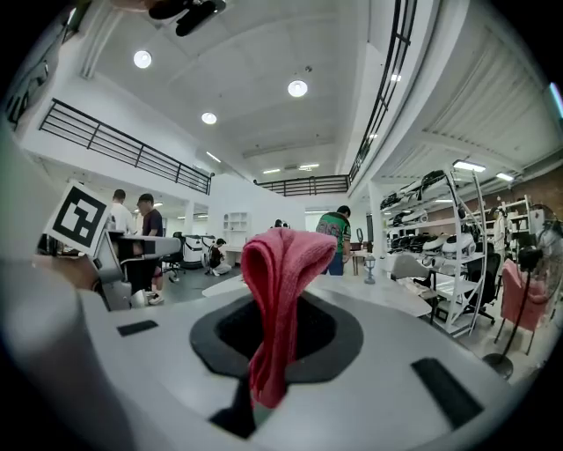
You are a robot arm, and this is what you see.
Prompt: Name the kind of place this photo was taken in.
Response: A large indoor workshop or lab

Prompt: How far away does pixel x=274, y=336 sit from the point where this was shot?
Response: 0.07m

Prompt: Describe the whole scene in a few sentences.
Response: A fisheye view shows a bright, high-ceilinged room with white walls and black railings along an upper level. A pinkish-red cloth hangs in the foreground, and several people are standing or crouching farther back. On the right are metal shelves full of equipment, a pink chair and a fan on a stand, while a black-and-white square marker is on the left.

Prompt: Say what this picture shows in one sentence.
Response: A folded pinkish-red cloth is held up in front of a wide-angle camera, with people and shelves in a large white room behind it.

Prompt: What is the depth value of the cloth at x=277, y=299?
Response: 0.08m

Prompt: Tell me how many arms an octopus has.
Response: An octopus has eight arms.

